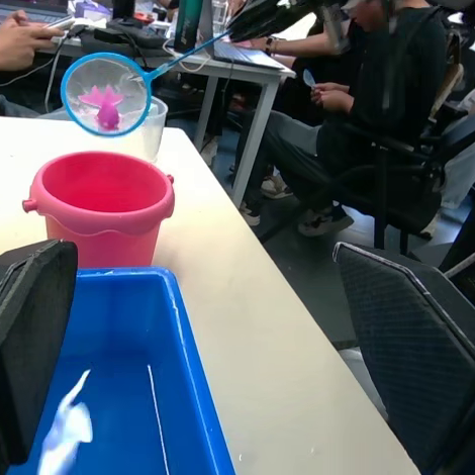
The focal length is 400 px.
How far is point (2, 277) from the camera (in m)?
0.066
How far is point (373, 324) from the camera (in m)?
0.081
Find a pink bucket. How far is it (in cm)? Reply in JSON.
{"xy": [104, 201], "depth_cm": 33.3}
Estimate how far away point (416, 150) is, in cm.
112.1
